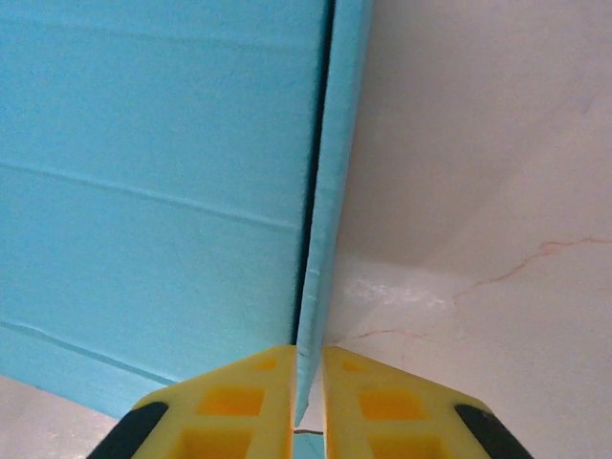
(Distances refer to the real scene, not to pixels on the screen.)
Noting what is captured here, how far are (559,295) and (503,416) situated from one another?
0.048 metres

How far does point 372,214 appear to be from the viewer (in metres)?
0.109

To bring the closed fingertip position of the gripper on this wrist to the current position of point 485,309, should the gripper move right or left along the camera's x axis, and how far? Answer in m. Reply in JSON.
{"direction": "right", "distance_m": 0.052}

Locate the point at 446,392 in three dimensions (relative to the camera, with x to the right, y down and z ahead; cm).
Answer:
(2.6, 3.0, 6.8)

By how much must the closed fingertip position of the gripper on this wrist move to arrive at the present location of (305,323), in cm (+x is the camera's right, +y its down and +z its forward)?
(-0.1, -0.4, 2.2)

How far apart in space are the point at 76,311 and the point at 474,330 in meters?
0.145

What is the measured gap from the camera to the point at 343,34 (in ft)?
0.286

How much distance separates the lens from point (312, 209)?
4.10 inches

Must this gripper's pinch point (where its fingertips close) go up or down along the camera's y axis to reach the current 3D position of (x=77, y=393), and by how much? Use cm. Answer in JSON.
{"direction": "down", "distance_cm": 4.3}

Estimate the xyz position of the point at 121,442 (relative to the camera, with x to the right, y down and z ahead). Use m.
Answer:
(-0.026, 0.031, 0.054)

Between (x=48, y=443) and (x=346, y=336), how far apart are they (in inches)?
7.94

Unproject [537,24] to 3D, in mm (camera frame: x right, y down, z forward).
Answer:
(51, -45, 82)

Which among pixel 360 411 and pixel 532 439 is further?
pixel 532 439

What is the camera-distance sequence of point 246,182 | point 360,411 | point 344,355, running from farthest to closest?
point 246,182 > point 344,355 > point 360,411

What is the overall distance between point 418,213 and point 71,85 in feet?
0.358

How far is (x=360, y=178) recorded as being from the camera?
106mm

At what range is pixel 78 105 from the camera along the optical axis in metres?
0.113

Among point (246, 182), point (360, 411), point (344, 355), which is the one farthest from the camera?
point (246, 182)

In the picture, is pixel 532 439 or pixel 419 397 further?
pixel 532 439

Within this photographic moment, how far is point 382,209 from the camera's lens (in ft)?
0.352

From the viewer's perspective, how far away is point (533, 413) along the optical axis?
11.8cm

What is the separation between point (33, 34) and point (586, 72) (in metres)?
0.146

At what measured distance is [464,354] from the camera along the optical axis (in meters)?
0.117

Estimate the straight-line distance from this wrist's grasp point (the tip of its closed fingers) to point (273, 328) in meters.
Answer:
0.032

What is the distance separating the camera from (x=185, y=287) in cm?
12.7

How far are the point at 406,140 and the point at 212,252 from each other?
6.7 centimetres
